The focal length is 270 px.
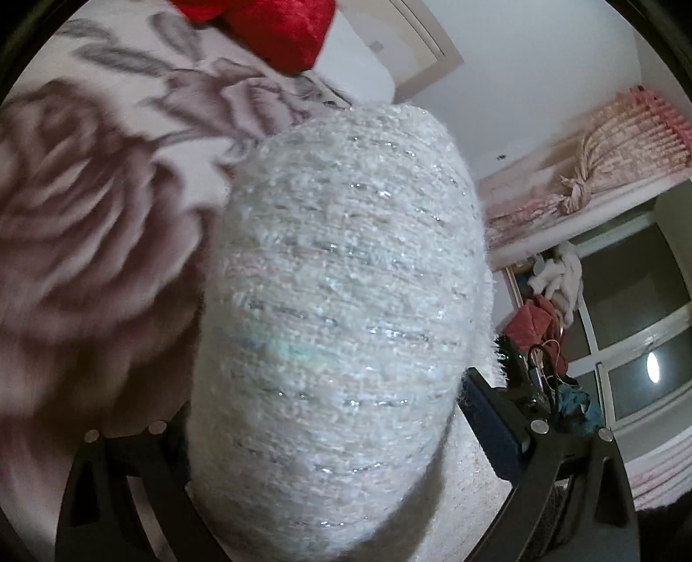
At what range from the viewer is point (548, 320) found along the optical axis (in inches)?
42.21

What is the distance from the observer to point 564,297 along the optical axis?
1.165 metres

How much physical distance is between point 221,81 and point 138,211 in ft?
1.065

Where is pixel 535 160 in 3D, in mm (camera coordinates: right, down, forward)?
(1076, -707, 1155)

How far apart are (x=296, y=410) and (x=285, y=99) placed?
24.02 inches

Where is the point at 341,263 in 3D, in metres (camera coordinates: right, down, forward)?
(-0.001, -0.004, 0.061)

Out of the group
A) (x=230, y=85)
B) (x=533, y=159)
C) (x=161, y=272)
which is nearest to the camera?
(x=161, y=272)

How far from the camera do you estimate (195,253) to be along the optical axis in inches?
9.06

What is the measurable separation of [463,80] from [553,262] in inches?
43.87

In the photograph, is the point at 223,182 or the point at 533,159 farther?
the point at 533,159

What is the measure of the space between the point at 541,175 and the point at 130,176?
1.571 m

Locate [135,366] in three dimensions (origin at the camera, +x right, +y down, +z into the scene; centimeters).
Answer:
(-15.6, 6.1, 14.7)

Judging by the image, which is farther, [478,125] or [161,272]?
[478,125]

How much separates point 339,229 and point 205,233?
0.780ft

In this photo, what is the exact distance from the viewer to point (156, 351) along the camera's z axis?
0.167 meters

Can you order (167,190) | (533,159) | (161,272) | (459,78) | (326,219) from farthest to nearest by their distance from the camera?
(533,159), (459,78), (167,190), (161,272), (326,219)

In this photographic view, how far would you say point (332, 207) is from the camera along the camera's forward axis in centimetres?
6.2

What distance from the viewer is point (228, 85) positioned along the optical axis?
13.88 inches

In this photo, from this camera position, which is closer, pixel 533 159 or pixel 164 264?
pixel 164 264

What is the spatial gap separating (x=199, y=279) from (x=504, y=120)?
5.695 feet

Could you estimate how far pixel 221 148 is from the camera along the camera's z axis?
12.05 inches

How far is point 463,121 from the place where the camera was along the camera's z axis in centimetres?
123.4

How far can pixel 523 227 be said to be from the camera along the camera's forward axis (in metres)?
1.040
